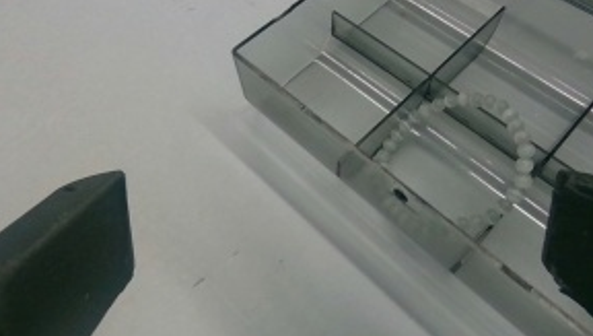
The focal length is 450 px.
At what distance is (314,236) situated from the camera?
194 mm

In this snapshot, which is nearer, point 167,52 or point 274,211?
point 274,211

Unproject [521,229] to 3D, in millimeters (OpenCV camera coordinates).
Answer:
(96, 26, 190)

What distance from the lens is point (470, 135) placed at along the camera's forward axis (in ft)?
0.687

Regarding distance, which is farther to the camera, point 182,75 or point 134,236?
point 182,75

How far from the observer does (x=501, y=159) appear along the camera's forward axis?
20.2 centimetres

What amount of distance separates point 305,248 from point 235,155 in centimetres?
5.7

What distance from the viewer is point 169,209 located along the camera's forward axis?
0.664ft

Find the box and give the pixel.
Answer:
(295,85)

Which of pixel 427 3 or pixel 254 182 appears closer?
pixel 254 182

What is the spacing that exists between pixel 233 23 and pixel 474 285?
0.185m

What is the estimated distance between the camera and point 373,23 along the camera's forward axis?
0.248 meters

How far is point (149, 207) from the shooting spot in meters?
0.204

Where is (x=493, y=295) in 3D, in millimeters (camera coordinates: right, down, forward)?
(73, 47, 165)

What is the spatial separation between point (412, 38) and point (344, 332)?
0.157 meters

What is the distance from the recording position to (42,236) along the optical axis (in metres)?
0.067

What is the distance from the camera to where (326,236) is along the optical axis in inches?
7.62

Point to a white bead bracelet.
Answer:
[468,155]

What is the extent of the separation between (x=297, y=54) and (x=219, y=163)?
6.7 centimetres
